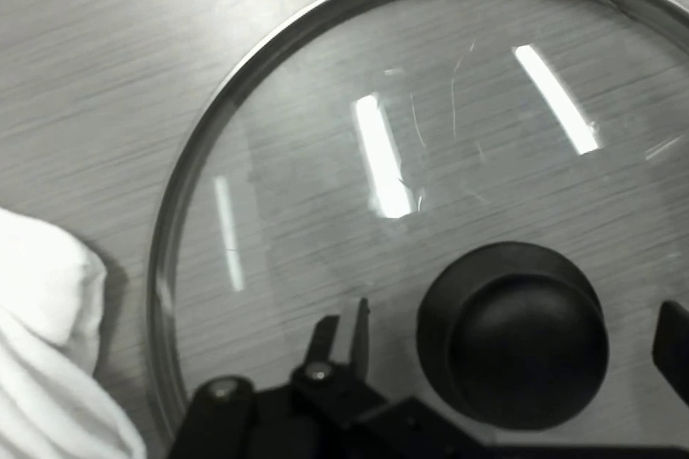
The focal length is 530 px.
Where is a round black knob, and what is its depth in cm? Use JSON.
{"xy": [511, 324], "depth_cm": 14.5}
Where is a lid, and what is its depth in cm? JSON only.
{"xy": [424, 130], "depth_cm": 19.1}
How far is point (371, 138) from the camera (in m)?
0.191
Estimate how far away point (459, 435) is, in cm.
8.9
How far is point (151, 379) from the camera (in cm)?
19.8
